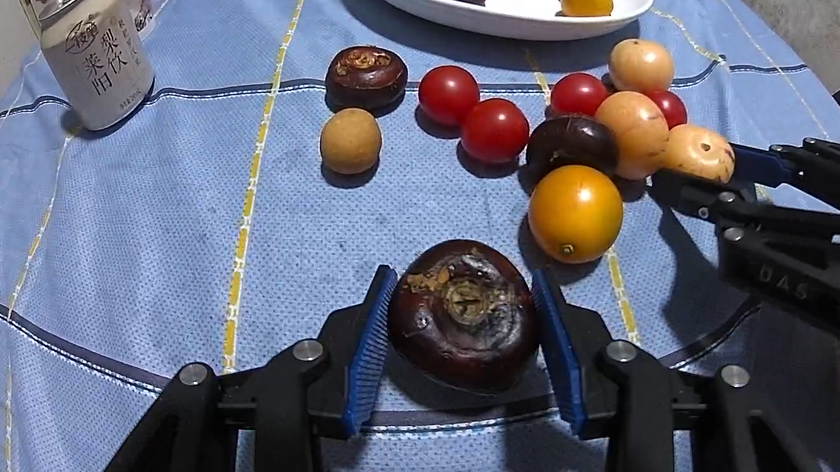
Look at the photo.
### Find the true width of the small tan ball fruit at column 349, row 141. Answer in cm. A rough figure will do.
The span of the small tan ball fruit at column 349, row 141 from edge to edge is 3 cm.

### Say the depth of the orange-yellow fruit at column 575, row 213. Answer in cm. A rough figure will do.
From the viewpoint of this photo, the orange-yellow fruit at column 575, row 213 is 14 cm away.

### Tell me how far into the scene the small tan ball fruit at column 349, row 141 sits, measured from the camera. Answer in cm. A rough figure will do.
The z-distance from the camera to the small tan ball fruit at column 349, row 141 is 16 cm.

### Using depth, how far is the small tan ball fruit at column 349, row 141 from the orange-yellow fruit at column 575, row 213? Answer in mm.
The straight-line distance between the small tan ball fruit at column 349, row 141 and the orange-yellow fruit at column 575, row 213 is 94 mm.

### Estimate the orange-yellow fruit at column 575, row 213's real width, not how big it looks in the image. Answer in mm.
The orange-yellow fruit at column 575, row 213 has a width of 37 mm.

